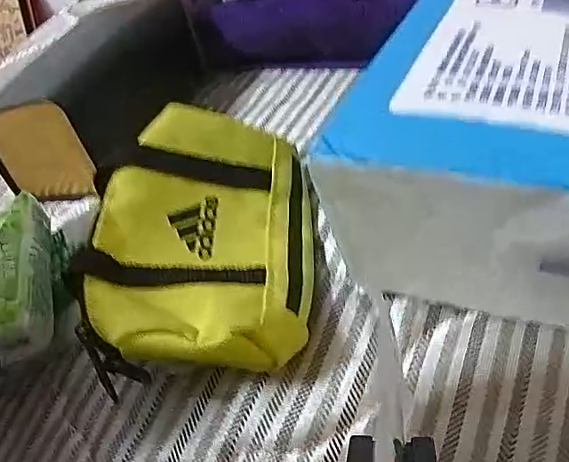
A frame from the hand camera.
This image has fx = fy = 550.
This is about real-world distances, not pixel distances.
Prompt: Let me check the distance from the spot at column 431, row 298 to the spot at column 314, row 163. Round it.
Response: Around 0.06 m, point to point.

Prompt: Under 0.18 m from the camera, the spot at column 105, row 136? Answer yes or no.
Response: No

Prompt: Please report the distance between the lens and the spot at column 314, row 163. Round it.
Response: The camera is 0.14 m from the spot at column 314, row 163.

Prompt: From the camera's point of view, which is nearer: the spot at column 245, row 18 or the spot at column 431, row 298?
Response: The spot at column 431, row 298 is closest.

Prompt: As seen in the photo, which lies farther from the camera: the spot at column 426, row 11 or the spot at column 241, row 448?
Response: The spot at column 426, row 11, by depth.

